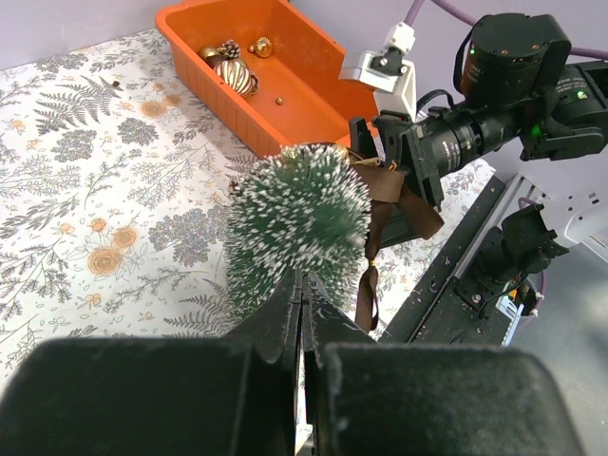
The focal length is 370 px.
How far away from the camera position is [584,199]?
496 millimetres

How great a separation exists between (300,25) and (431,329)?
610 mm

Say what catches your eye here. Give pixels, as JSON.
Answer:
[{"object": "tree", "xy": [300, 214]}]

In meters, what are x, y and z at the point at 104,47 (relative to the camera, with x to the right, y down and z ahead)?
(-0.366, -0.333, 0.665)

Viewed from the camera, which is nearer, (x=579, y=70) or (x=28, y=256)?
(x=579, y=70)

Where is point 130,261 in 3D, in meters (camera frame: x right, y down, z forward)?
(-0.229, 0.039, 0.482)

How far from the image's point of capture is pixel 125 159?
0.560 meters

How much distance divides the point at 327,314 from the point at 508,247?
583mm

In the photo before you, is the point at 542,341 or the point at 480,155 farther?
the point at 542,341

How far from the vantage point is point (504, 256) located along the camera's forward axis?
0.605 meters

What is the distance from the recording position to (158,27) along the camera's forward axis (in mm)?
581

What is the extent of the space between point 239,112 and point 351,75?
11.33 inches

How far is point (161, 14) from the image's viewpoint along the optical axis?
59.1cm

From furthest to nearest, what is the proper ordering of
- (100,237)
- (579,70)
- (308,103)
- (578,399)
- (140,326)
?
(308,103), (100,237), (140,326), (579,70), (578,399)

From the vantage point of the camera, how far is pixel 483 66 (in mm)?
291

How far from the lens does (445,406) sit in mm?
31

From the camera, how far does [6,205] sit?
471mm

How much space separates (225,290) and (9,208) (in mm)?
294
